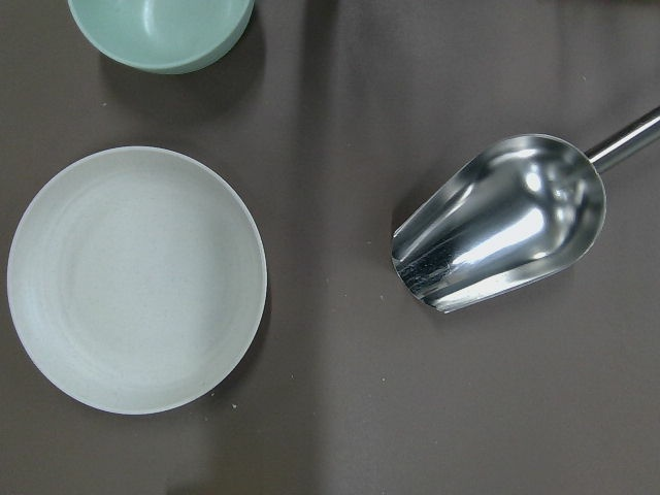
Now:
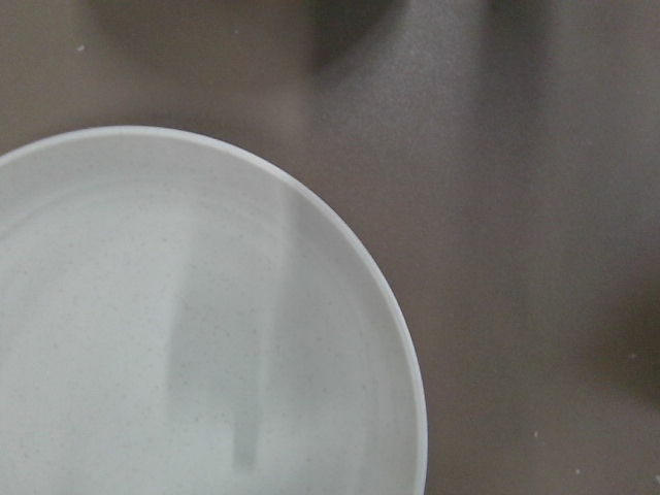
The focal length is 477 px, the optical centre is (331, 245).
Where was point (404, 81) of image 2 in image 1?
[264, 118]
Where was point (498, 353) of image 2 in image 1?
[309, 244]
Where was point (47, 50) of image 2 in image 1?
[88, 106]
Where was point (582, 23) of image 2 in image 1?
[346, 87]
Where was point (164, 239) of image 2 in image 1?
[152, 198]
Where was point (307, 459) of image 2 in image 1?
[223, 296]
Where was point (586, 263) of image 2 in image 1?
[348, 201]
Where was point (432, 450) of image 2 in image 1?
[280, 289]
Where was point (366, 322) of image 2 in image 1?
[245, 230]
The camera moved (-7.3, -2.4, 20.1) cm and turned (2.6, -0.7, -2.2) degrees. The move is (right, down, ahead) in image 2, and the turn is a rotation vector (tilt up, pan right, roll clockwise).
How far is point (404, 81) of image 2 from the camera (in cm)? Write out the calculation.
Match in image 1: (264, 118)
Lens distortion: small
Without the rotation = (264, 118) rotated by (-2.6, 0.7, 2.2) degrees = (275, 139)
Parallax in x = 275 - 404 = -129 px
Pixels from centre = 275 - 331 = -56 px
Depth = (focal length * move right - pixels from centre * move ahead) / parallax = (477 * (-7.3) - (-56) * 20.1) / (-129) = (-3482.1 - (-1125.6)) / (-129) = -2356.5 / (-129) = 18.3 cm
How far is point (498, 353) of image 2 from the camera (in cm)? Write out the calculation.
Match in image 1: (309, 244)
Lens distortion: small
Without the rotation = (309, 244) rotated by (-2.6, 0.7, 2.2) degrees = (314, 265)
Parallax in x = 314 - 498 = -184 px
Pixels from centre = 314 - 331 = -17 px
Depth = (focal length * move right - pixels from centre * move ahead) / parallax = (477 * (-7.3) - (-17) * 20.1) / (-184) = (-3482.1 - (-341.7)) / (-184) = -3140.4 / (-184) = 17.1 cm
